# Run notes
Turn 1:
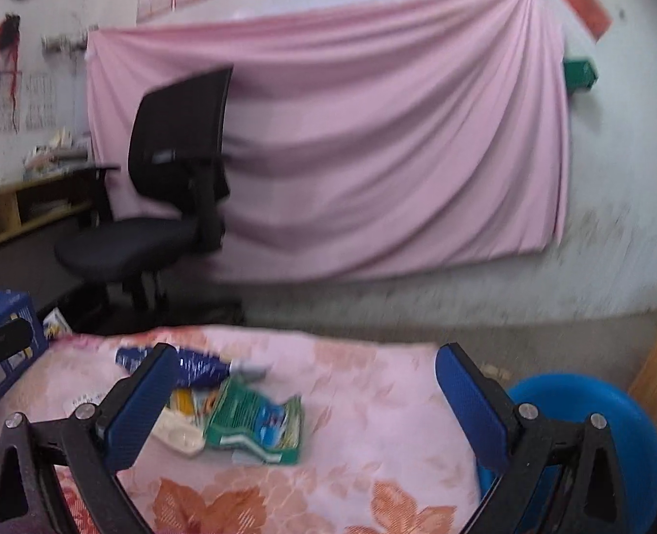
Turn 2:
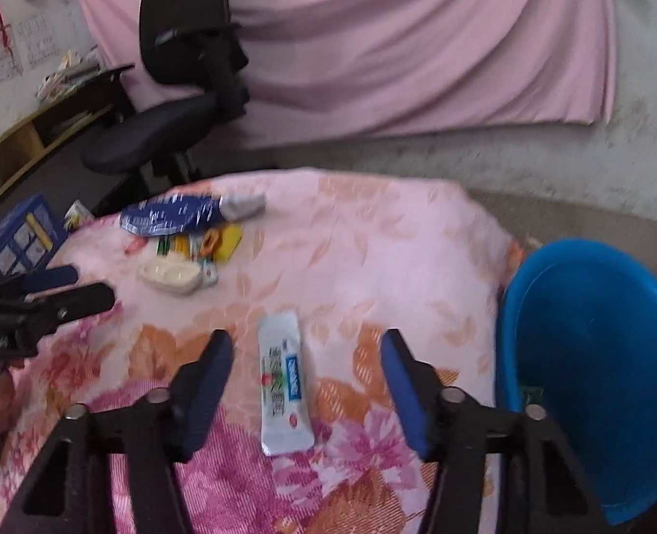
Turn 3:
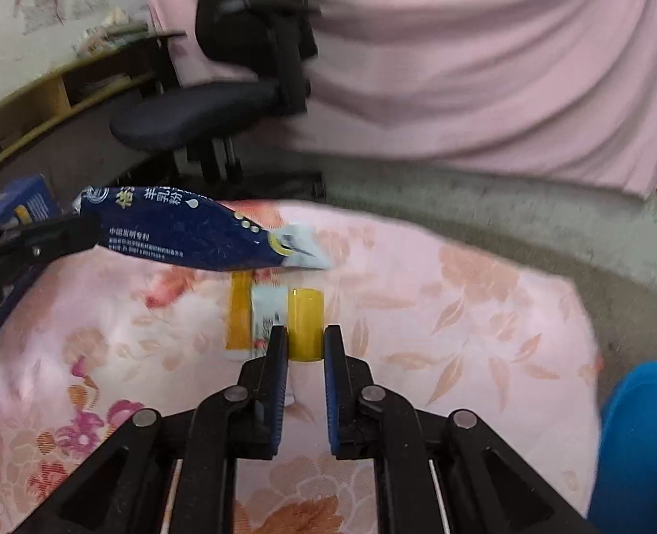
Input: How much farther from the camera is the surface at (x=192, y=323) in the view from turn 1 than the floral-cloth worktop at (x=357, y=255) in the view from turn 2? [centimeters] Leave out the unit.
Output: 74.1
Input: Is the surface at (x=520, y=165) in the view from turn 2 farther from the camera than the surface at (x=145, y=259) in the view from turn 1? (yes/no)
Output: Yes.
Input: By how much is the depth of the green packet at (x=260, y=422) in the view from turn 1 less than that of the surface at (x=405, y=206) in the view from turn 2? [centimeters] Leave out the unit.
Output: 3.2
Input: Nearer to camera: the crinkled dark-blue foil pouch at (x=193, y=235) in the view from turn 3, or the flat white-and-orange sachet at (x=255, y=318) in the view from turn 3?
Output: crinkled dark-blue foil pouch
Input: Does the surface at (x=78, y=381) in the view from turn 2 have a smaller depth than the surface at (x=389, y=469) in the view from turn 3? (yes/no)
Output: No.
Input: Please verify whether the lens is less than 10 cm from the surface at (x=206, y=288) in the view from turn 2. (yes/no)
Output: No.
